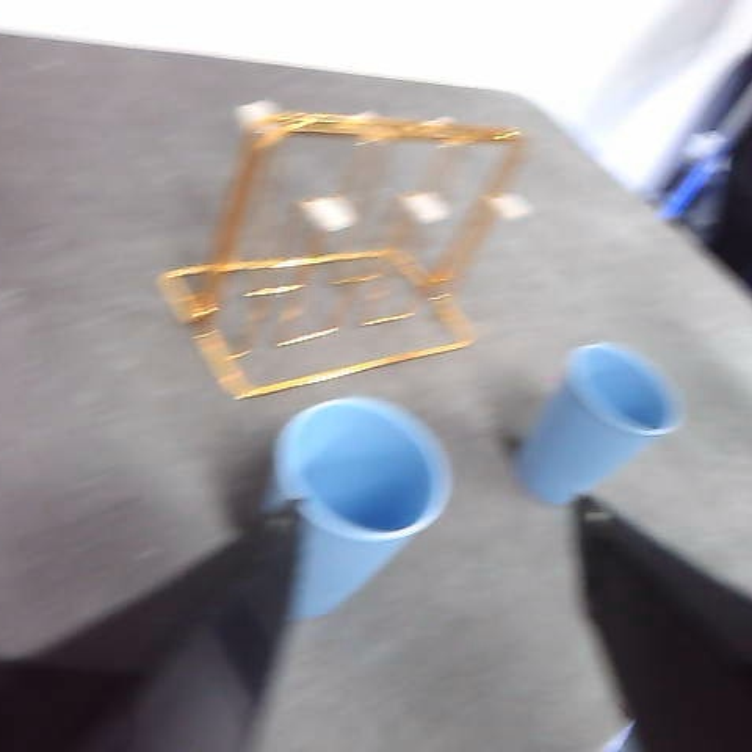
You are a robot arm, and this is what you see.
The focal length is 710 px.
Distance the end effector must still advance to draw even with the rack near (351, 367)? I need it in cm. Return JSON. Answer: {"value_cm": 40.0}
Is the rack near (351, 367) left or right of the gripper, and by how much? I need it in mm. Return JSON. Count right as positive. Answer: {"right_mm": -67}
